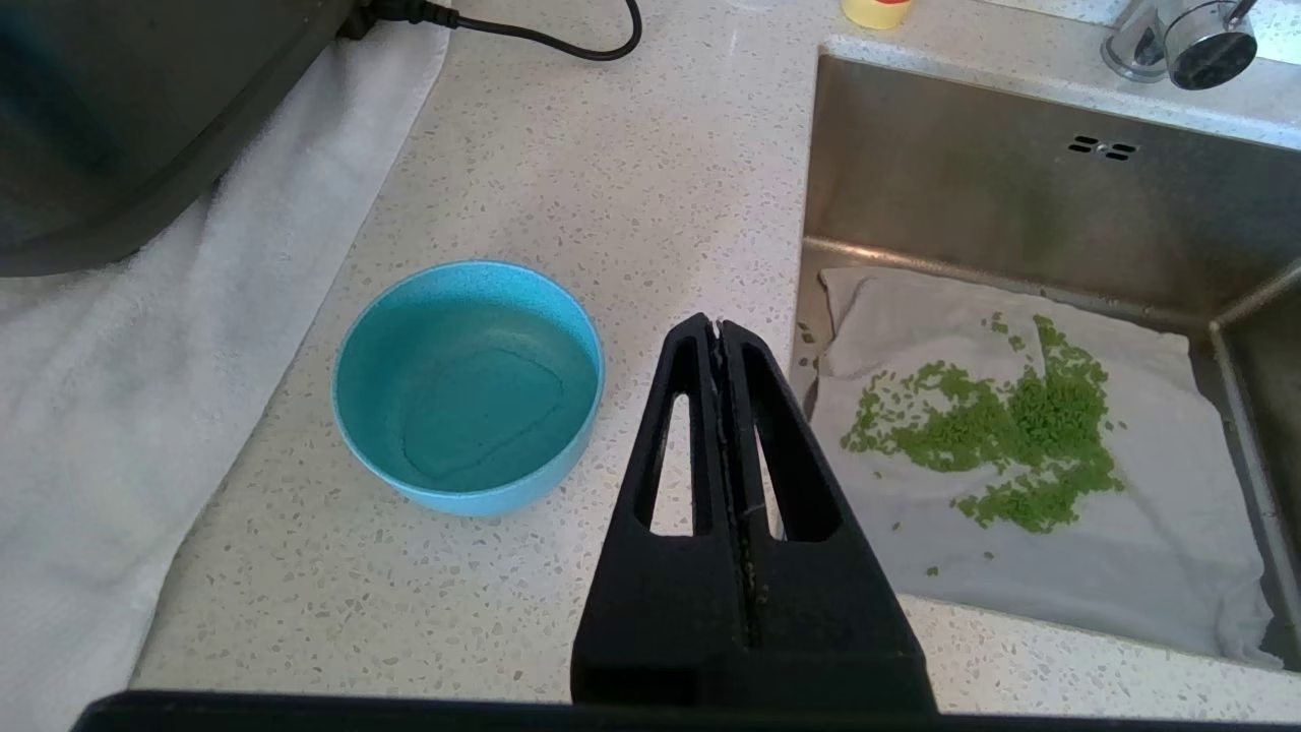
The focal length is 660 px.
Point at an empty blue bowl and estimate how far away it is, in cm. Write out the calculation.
Pixel: (468, 386)
Opposite edges: (426, 506), (507, 264)
Span in the image = sqrt((507 - 426)^2 + (506 - 264)^2) = 255 px
True span ≈ 11.0 cm
Distance = focal length * true span / span in the image = 660 * 11.0 / 255 = 28.5 cm
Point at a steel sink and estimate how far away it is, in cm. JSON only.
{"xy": [966, 204], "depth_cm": 59.1}
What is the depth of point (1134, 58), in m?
0.500
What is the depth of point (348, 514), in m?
0.305
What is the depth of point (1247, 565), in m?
0.552
